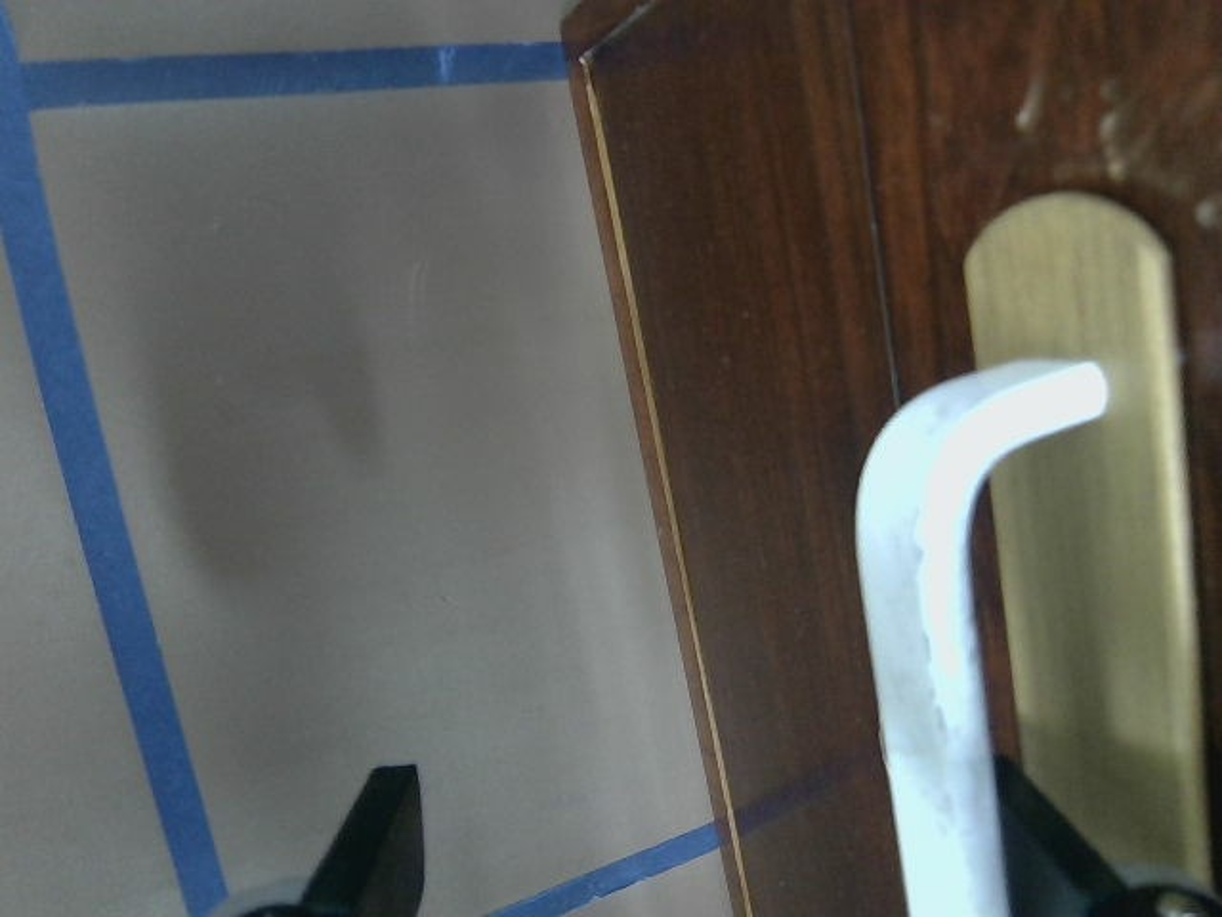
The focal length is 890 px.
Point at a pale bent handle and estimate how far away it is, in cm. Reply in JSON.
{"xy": [938, 575], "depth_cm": 12.2}
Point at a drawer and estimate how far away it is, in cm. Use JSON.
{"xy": [953, 115], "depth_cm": 13.7}
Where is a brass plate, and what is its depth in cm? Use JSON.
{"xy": [1098, 631], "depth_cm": 13.0}
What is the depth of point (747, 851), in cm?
28.8
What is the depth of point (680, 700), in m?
0.297
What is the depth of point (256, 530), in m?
0.236
